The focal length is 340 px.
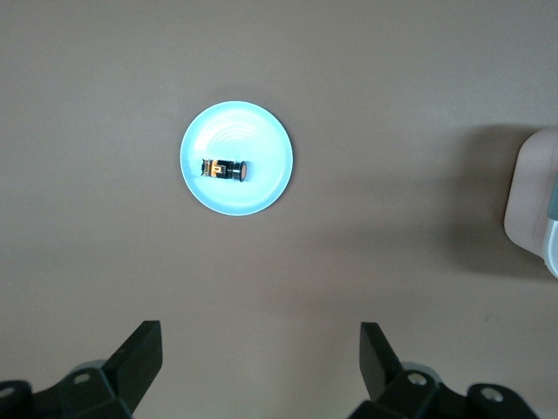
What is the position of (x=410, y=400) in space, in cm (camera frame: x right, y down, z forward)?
(3.6, 5.3, 9.5)

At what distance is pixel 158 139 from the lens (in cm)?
57.1

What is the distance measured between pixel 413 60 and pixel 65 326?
780 mm

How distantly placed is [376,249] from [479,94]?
0.302 meters

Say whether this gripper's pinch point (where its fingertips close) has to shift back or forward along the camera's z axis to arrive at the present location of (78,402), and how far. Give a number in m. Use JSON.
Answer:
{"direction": "back", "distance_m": 0.072}

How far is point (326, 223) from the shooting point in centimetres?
58.7

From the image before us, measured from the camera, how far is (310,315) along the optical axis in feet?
2.031

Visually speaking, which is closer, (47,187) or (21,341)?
(47,187)

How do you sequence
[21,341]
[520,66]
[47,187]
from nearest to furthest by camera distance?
[520,66] < [47,187] < [21,341]

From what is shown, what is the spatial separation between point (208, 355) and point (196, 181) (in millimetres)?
332

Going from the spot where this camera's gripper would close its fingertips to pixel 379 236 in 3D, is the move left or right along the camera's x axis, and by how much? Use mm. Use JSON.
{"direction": "right", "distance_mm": 181}

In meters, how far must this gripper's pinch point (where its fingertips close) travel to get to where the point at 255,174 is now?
0.429

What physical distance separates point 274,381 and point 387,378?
599 millimetres

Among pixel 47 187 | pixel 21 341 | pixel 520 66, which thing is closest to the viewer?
pixel 520 66

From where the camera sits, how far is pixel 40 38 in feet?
1.795

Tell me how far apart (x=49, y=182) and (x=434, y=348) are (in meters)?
0.759

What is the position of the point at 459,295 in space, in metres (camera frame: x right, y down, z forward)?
(0.318, 0.148, 0.603)

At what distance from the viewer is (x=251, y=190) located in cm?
57.7

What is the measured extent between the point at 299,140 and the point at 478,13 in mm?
337

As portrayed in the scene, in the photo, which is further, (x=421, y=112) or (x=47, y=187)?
(x=47, y=187)

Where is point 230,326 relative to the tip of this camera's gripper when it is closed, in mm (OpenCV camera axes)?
(-85, 148, 464)

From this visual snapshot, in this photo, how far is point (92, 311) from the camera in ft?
2.072

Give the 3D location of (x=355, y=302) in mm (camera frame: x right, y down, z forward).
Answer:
(133, 162, 612)

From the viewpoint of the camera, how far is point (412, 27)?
0.527 metres

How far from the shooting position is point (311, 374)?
2.102ft

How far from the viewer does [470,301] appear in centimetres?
60.4

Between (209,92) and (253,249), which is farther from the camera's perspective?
(253,249)
